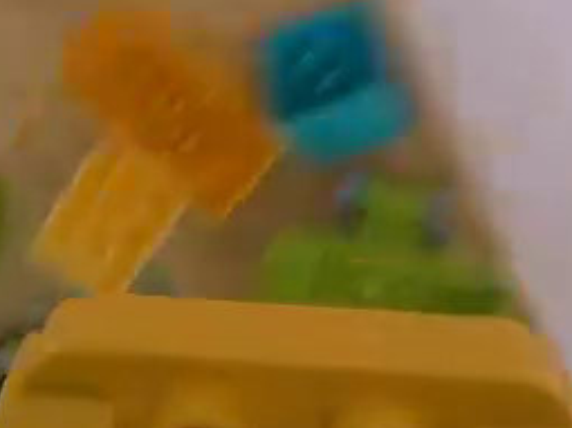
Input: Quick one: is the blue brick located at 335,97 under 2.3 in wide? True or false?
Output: true
